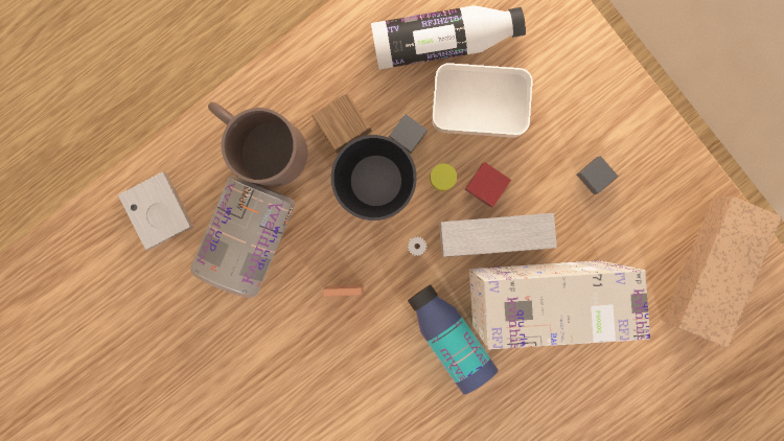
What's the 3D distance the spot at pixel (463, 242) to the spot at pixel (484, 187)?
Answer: 2.8 in
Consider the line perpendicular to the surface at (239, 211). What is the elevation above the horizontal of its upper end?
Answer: 79°
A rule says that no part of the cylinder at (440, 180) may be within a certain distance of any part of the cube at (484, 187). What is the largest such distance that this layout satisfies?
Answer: 0.5 in
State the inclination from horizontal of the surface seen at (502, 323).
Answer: 0°
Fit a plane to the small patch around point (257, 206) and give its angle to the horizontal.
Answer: 11°
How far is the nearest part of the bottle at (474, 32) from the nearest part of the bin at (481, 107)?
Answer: 0.3 in
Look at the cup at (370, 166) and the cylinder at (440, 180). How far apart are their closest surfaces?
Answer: 0.8 in
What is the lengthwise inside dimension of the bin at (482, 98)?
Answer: 3.8 in
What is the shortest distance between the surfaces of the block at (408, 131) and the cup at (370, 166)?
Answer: 0.4 in
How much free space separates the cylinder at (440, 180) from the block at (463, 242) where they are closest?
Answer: 1.3 in
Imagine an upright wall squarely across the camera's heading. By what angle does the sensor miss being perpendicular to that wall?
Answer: 1°
